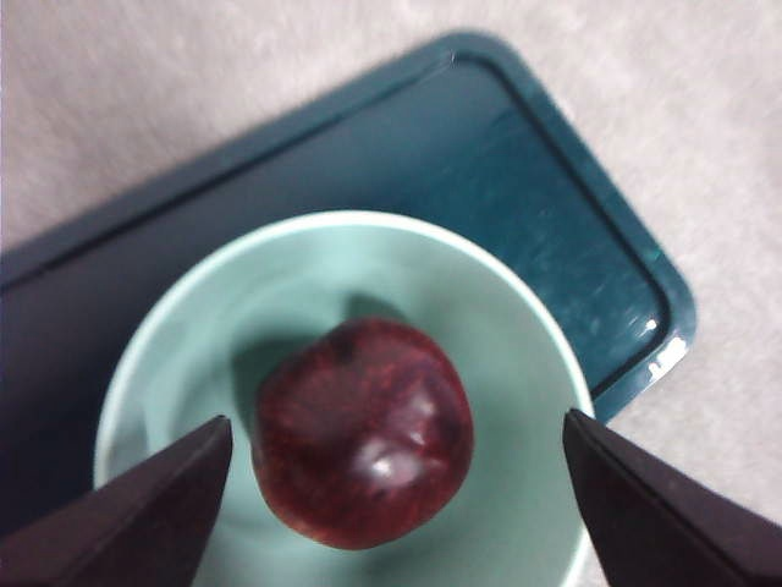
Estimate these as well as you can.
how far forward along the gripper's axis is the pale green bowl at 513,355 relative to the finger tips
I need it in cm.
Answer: 4.3 cm from the fingertips.
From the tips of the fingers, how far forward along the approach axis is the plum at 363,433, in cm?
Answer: 1.1 cm ahead.
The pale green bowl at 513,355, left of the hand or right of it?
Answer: right
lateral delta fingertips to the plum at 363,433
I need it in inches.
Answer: It's 0.4 in left.
